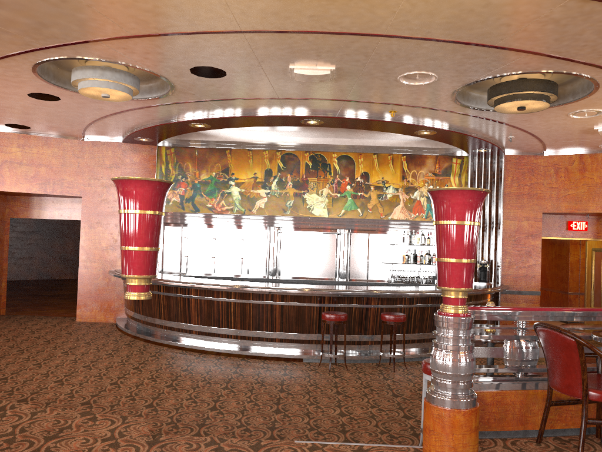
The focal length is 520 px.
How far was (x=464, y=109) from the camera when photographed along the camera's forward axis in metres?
7.19

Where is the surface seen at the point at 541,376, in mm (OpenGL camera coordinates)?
(1687, -1005, -3663)

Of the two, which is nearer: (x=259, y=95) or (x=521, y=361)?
(x=521, y=361)

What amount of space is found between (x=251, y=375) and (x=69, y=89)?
446cm

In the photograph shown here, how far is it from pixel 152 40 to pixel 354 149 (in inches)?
231

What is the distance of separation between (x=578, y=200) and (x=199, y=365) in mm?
7552

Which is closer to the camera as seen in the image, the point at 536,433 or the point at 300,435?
the point at 536,433

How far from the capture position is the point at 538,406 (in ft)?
11.7

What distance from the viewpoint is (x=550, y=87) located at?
605cm

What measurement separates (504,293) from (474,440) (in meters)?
7.55

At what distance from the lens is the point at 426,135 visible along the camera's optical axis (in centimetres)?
860

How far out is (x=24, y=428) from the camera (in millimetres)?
3369

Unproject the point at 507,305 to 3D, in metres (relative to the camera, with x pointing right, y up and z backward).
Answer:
(3.98, -1.40, -10.06)

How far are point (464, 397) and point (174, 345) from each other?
6197 mm

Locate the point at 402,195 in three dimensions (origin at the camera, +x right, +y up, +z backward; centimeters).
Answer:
(203, 75, -1044)

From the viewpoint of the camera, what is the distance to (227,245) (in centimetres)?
1070

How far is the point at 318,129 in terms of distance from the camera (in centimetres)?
966

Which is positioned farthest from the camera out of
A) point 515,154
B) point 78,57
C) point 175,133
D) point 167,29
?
point 515,154

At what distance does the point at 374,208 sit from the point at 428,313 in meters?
3.05

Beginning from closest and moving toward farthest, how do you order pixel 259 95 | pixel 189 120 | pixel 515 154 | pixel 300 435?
pixel 300 435
pixel 259 95
pixel 189 120
pixel 515 154

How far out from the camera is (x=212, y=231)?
35.2 feet

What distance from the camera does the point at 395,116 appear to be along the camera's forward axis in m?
7.75

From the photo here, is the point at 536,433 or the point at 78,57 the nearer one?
the point at 536,433
